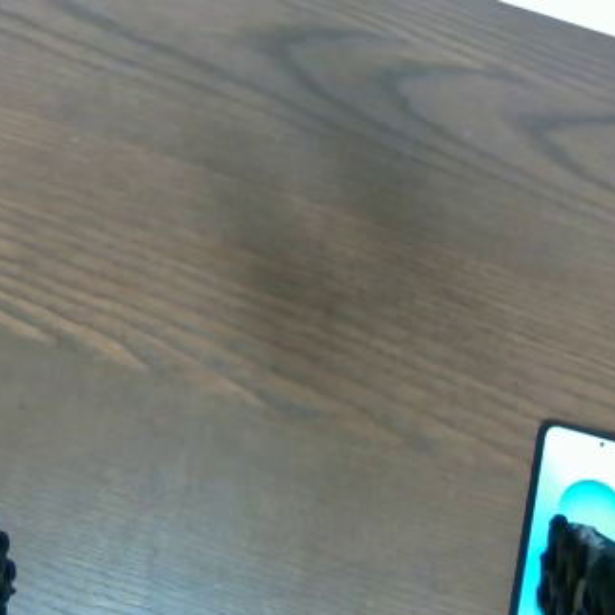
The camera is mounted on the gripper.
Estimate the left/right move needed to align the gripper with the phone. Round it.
0.19 m right
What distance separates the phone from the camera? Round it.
Roughly 0.37 m
